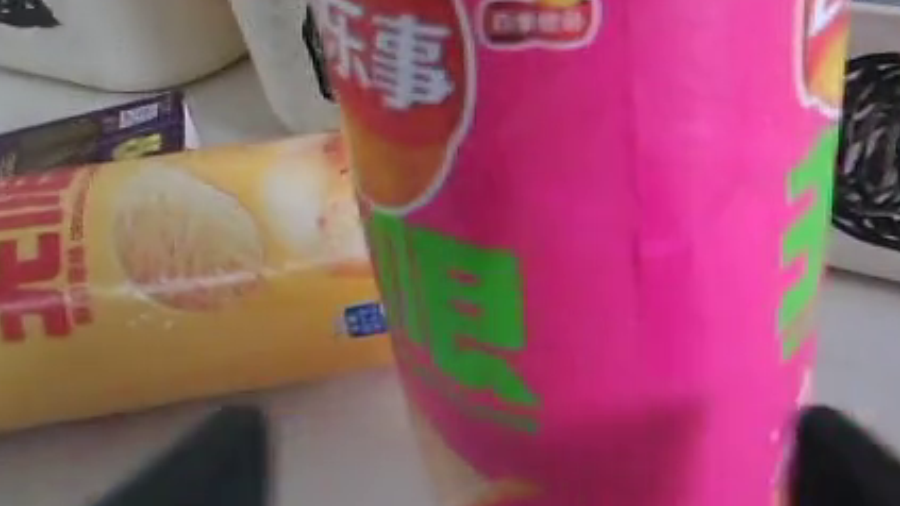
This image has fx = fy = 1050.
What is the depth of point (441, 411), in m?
0.14
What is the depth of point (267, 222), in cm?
26.8
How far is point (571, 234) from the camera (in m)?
0.12
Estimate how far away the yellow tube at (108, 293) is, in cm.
27.9
